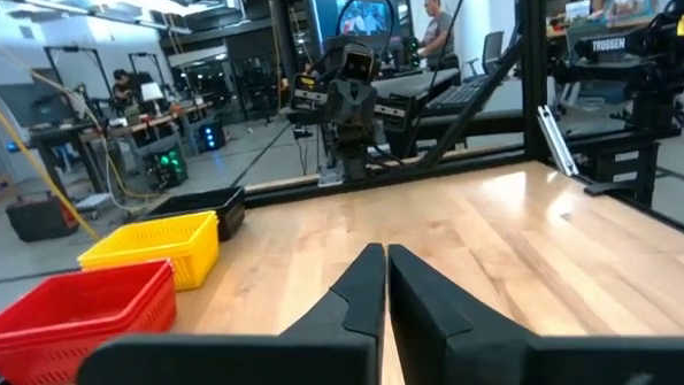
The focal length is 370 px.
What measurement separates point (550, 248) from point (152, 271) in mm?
464

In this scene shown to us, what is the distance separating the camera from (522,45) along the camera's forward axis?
702 millimetres

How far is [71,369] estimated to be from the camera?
0.35m

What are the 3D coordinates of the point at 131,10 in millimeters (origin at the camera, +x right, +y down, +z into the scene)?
(-2349, -2028, 4194)

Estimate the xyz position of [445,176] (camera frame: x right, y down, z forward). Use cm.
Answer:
(20.9, -3.2, 74.8)

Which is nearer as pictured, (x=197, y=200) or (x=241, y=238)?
(x=241, y=238)

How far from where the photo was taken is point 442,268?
0.43 metres

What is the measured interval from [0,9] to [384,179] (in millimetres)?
4907

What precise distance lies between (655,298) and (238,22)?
15.363 ft

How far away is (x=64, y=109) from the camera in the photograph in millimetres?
3709

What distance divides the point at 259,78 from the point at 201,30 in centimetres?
81.9

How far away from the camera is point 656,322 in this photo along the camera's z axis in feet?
0.98

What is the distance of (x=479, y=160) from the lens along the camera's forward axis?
75.8cm

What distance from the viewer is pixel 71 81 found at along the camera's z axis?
13.298 feet

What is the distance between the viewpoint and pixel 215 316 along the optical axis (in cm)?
42.9

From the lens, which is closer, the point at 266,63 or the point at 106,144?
the point at 106,144

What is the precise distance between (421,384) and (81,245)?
3893mm

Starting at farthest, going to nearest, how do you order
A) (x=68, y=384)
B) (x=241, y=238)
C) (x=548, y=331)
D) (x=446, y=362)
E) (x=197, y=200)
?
(x=197, y=200) > (x=241, y=238) > (x=68, y=384) > (x=548, y=331) > (x=446, y=362)

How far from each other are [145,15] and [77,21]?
2.244 feet

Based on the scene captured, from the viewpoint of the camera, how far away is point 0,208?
4581 millimetres

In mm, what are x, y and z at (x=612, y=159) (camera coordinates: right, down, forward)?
(555, -69, 750)

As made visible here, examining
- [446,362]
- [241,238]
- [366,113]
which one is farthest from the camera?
[241,238]

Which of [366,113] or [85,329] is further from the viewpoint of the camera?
[366,113]
